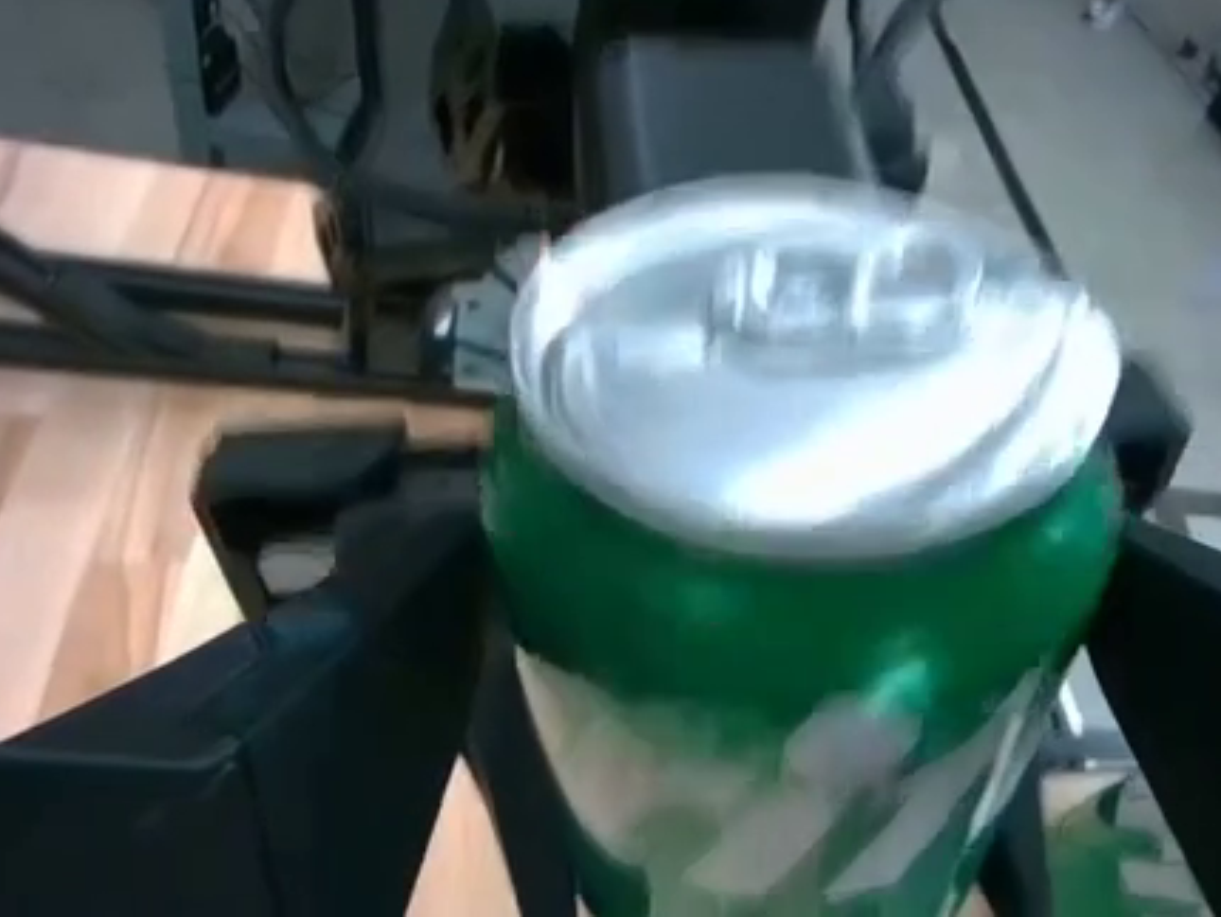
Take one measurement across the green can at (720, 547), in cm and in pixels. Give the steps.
True size ≈ 5.8 cm
Edges: (495, 547), (1114, 547)
Size in pixels = 1114 − 495 = 619 px
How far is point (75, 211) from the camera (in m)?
0.576
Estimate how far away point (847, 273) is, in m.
0.091
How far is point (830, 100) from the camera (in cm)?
14.9
